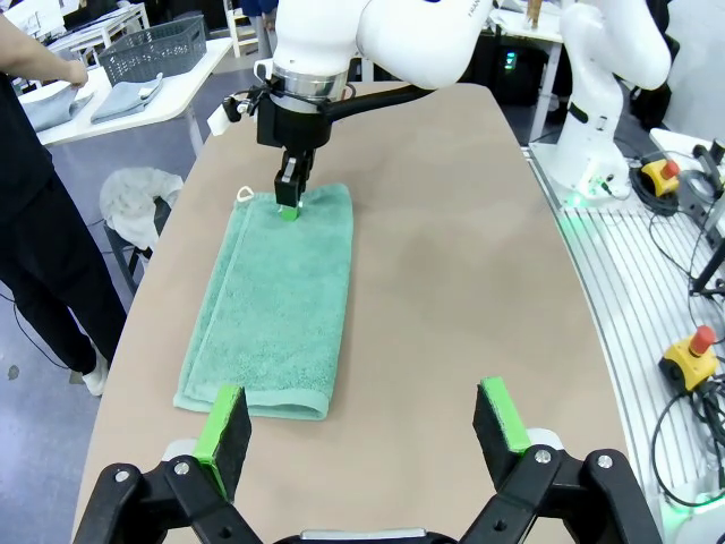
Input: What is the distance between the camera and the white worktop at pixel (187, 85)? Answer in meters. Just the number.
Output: 0.965
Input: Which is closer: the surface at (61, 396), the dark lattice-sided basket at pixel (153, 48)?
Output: dark lattice-sided basket at pixel (153, 48)
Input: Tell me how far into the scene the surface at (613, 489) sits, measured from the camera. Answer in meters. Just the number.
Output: 0.074
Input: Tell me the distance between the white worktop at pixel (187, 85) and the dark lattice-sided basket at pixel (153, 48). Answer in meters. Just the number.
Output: 0.180
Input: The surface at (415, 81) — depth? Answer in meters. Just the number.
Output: 0.398
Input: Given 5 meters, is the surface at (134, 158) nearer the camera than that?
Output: Yes
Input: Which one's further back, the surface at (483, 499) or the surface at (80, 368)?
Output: surface at (80, 368)
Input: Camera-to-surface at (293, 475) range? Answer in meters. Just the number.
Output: 0.362
